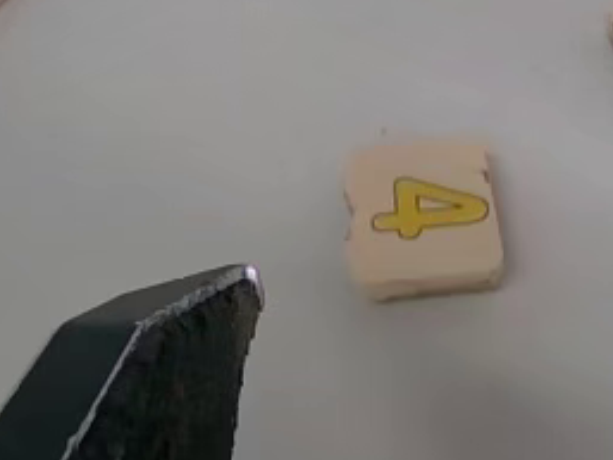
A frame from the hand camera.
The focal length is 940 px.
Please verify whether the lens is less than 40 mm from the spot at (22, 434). no
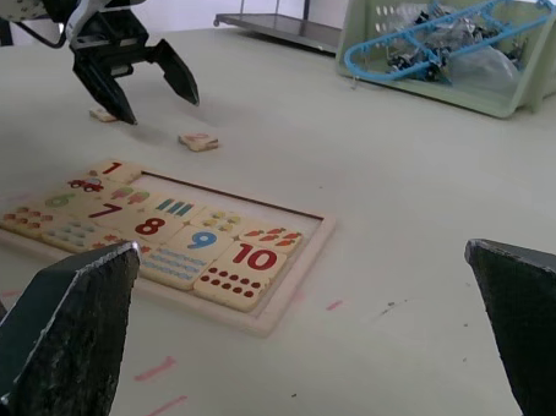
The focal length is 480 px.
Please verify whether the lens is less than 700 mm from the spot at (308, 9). no
